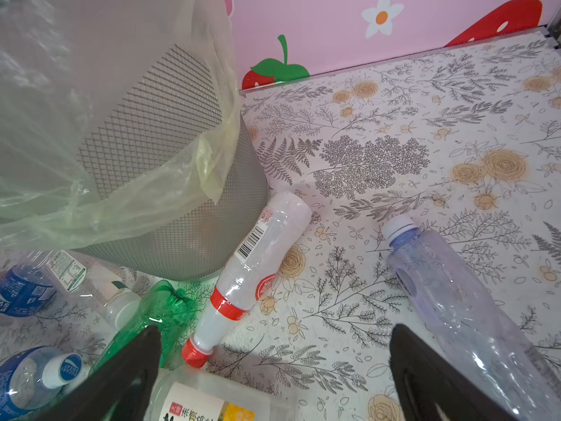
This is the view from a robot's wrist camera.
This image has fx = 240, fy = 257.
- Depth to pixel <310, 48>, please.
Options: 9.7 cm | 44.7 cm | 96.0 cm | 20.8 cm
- 44.7 cm
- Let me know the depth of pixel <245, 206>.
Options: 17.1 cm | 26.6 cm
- 26.6 cm
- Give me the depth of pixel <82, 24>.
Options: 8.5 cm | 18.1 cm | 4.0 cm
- 8.5 cm
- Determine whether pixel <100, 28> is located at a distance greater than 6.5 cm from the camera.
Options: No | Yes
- Yes
